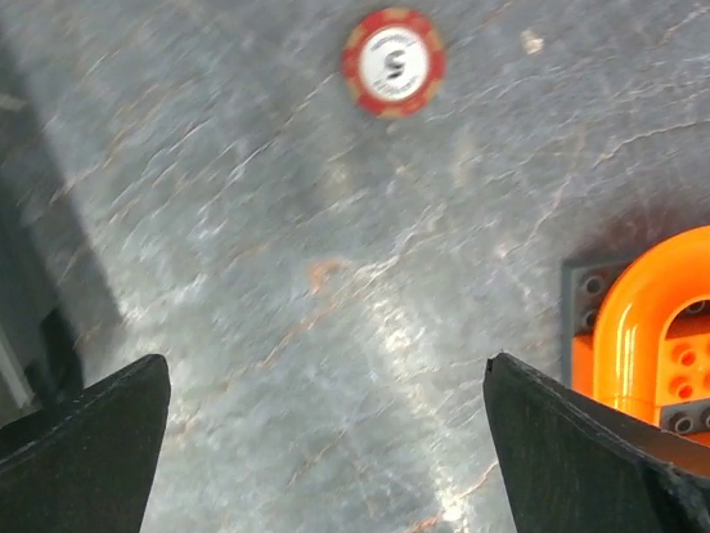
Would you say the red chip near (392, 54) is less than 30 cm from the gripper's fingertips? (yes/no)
Yes.
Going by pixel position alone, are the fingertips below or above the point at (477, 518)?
Above.
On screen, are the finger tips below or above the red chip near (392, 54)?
Below.
